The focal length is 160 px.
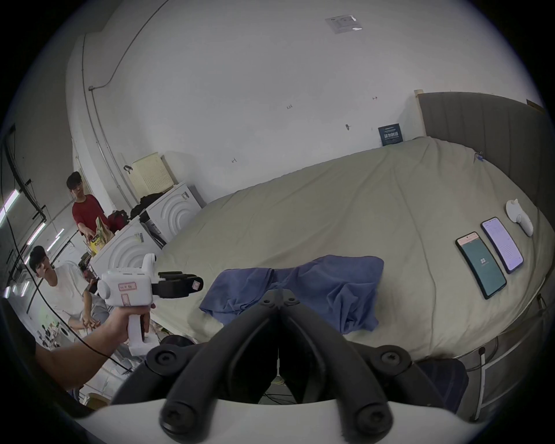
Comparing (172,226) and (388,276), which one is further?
(172,226)

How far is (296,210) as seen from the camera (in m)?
0.65

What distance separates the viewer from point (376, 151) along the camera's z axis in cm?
84.6

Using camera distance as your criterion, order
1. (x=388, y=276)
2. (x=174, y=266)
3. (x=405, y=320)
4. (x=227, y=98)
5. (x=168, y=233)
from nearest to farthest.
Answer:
1. (x=405, y=320)
2. (x=388, y=276)
3. (x=174, y=266)
4. (x=227, y=98)
5. (x=168, y=233)

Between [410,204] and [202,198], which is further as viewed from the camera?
[202,198]

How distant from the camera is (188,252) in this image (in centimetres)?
79.0

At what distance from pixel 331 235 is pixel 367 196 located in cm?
21.0

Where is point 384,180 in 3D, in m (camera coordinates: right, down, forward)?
(0.410, -0.159, 0.532)

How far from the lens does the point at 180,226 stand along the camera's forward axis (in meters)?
1.39

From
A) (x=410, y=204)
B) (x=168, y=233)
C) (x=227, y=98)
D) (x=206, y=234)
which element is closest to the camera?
(x=410, y=204)

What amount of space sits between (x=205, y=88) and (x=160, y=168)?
1.00 m

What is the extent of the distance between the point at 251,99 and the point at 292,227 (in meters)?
1.10

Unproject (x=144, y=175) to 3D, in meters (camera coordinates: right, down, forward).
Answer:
(-1.367, -0.478, 1.284)

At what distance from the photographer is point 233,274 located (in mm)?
387

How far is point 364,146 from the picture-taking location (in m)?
1.02

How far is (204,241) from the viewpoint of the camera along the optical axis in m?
0.81

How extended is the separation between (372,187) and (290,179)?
58.7 centimetres

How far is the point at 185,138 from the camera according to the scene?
1.35 m

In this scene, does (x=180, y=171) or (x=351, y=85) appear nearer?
(x=351, y=85)

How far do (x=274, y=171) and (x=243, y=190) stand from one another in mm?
302

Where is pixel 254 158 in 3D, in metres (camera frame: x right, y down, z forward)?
(-0.194, -0.540, 1.323)

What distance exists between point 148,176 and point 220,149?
85.5 centimetres

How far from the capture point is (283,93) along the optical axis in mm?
948
